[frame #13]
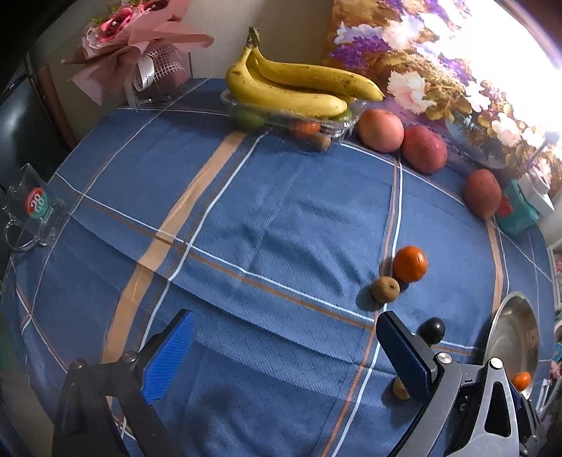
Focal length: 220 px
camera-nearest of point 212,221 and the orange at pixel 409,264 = The orange at pixel 409,264
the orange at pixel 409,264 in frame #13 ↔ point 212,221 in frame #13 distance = 8 inches
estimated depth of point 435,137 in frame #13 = 9 inches
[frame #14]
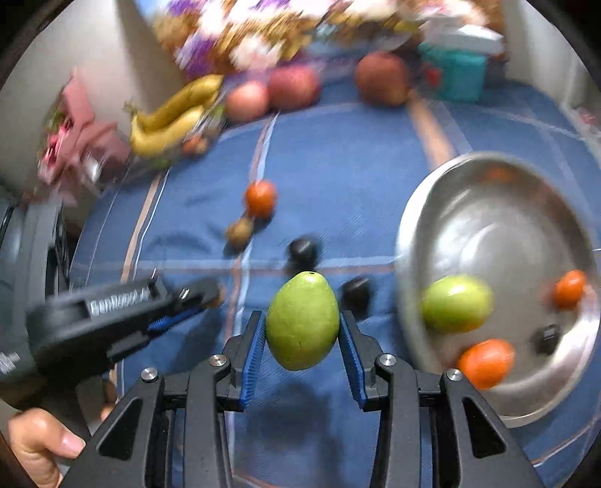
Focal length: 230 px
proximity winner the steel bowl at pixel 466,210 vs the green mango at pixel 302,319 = The green mango
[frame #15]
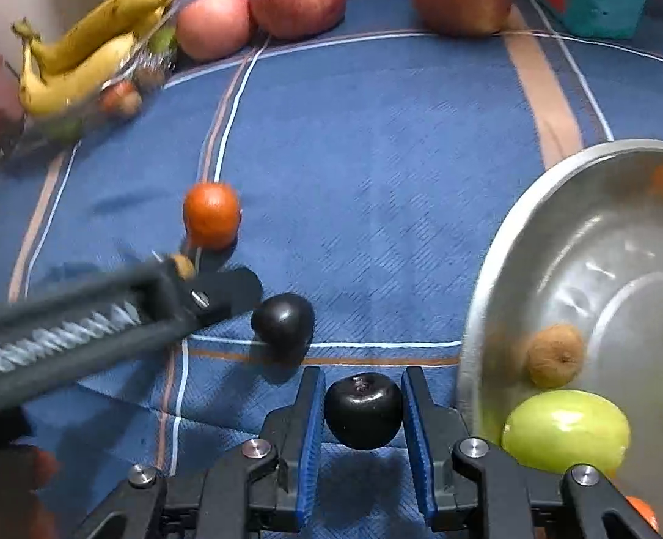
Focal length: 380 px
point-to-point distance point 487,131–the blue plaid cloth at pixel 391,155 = 2 inches
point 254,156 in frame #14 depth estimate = 11 inches
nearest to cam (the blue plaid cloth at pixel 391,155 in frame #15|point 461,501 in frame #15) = Point 461,501 in frame #15
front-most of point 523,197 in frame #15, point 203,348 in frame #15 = Point 523,197 in frame #15
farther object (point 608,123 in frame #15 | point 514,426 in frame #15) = Point 608,123 in frame #15
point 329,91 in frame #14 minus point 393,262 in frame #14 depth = 4 inches
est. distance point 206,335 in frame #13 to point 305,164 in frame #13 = 9 inches
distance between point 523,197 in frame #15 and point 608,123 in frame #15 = 4 inches
